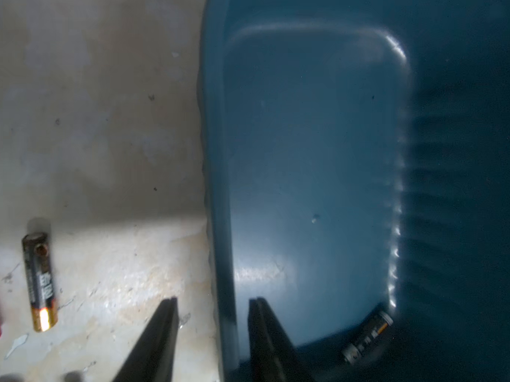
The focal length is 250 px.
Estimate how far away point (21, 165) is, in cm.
11.4
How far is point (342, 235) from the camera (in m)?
0.16
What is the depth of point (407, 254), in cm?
16.4
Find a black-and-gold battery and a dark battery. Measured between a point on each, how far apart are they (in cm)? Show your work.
Black-and-gold battery: pixel (36, 251), depth: about 11.2 cm
Dark battery: pixel (373, 328), depth: about 17.1 cm
Difference across the image: about 20.0 cm
Depth difference = 17.1 - 11.2 = 5.9 cm
Total distance = sqrt(difference across the image^2 + depth difference^2) = sqrt(20.0^2 + 5.9^2) = 20.9 cm
